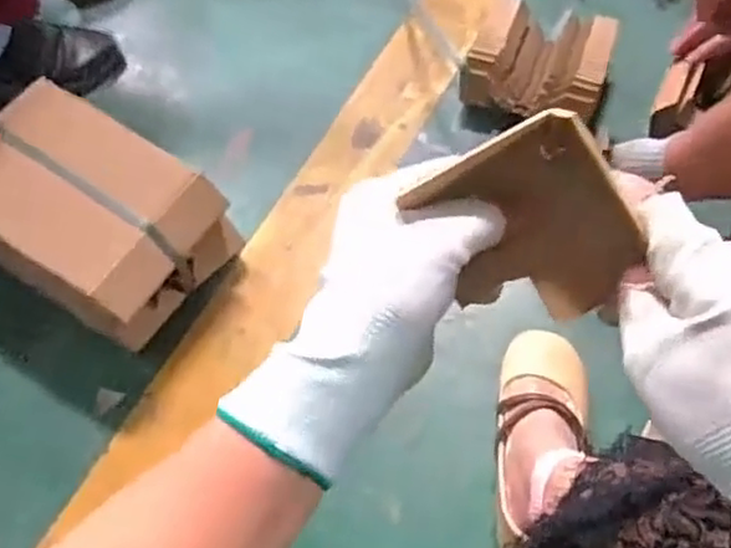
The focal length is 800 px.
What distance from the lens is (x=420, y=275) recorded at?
1.058 ft

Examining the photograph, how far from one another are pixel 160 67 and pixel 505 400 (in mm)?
656

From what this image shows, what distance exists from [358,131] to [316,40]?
17.5 cm

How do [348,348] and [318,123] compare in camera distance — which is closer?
[348,348]

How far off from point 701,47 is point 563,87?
6.60 inches

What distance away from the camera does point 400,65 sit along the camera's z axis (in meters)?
1.064

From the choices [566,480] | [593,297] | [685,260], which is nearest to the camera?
[685,260]

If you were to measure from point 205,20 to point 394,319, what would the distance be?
3.020 ft

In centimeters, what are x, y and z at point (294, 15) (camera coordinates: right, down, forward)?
(-9.8, -36.4, 112.9)

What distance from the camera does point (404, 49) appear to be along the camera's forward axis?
3.535 feet

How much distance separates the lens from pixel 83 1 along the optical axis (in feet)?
3.976

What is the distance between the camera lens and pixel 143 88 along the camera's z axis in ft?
3.506

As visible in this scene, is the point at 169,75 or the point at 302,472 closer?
the point at 302,472

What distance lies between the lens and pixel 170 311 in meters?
0.852

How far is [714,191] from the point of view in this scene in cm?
66.5

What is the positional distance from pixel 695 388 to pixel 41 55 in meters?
0.963

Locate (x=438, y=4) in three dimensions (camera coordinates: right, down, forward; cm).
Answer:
(10.4, -38.1, 111.0)

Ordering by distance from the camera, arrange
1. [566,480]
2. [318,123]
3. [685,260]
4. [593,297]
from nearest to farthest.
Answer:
1. [685,260]
2. [593,297]
3. [566,480]
4. [318,123]

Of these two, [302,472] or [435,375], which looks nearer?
[302,472]

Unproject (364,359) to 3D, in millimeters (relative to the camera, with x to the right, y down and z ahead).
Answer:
(0, 34, 317)

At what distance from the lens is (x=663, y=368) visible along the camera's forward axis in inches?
11.69

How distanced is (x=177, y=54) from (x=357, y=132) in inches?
11.31

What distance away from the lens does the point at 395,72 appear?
1.061m
